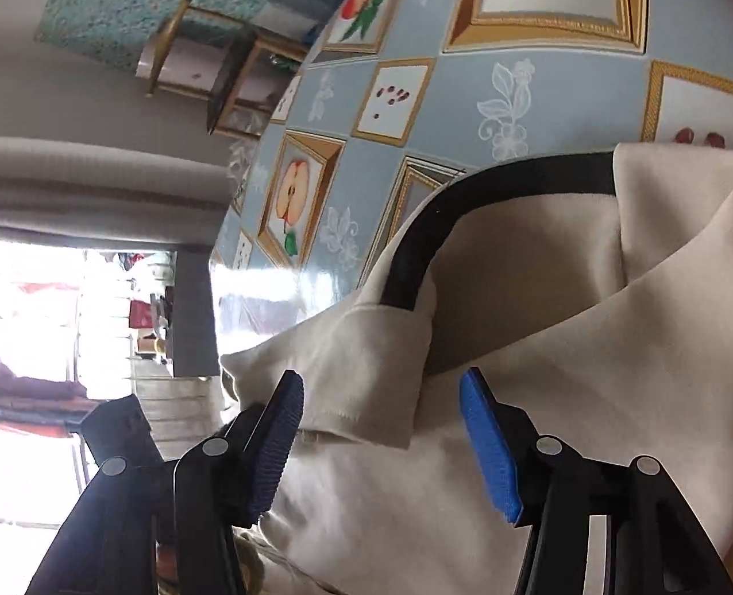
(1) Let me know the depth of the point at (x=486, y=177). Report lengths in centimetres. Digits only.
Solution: 13
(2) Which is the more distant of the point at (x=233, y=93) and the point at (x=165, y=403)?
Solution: point at (x=165, y=403)
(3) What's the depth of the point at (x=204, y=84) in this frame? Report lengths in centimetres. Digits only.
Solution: 126
